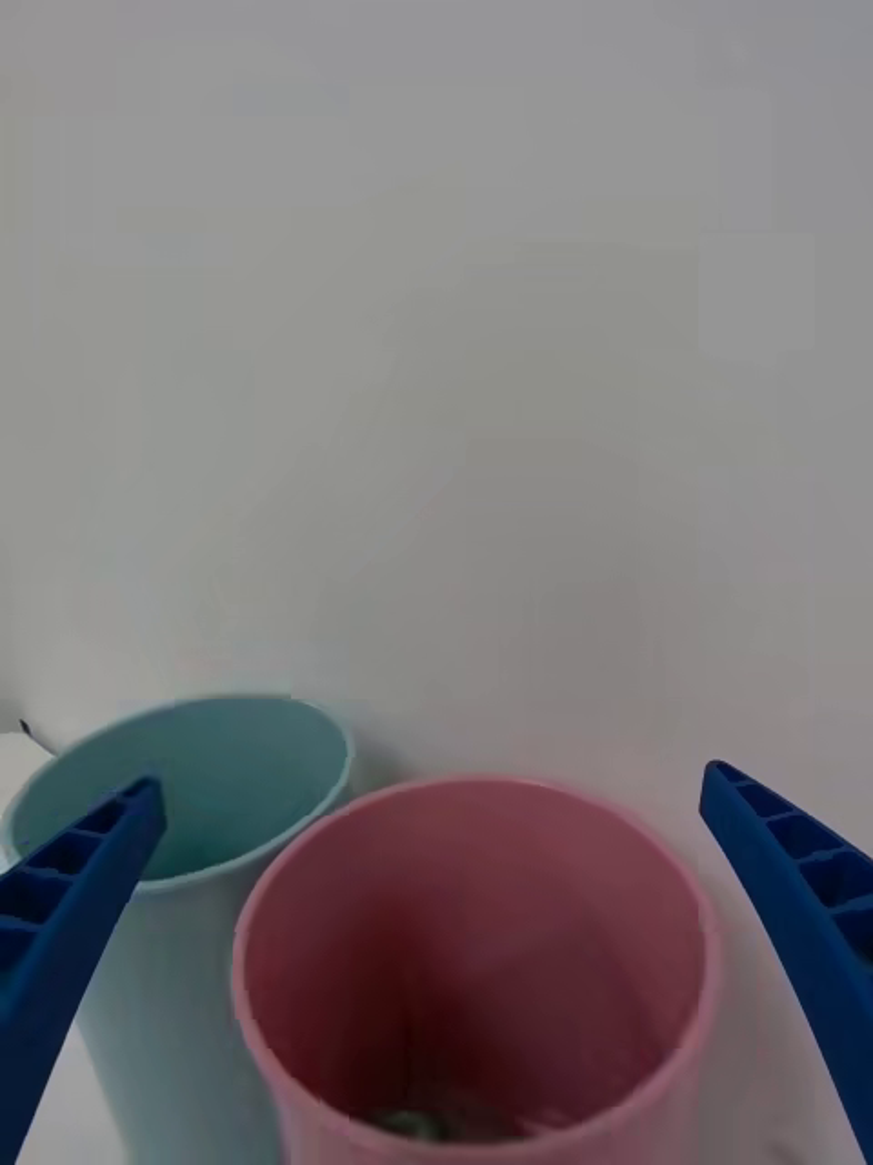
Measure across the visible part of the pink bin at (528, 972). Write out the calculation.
Physical size ≈ 15.3 cm
Edges: (233, 971), (719, 971)
Apparent size = 719 - 233 = 486 px
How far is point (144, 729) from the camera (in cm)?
40.1
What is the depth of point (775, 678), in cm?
25.9
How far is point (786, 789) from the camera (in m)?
0.269
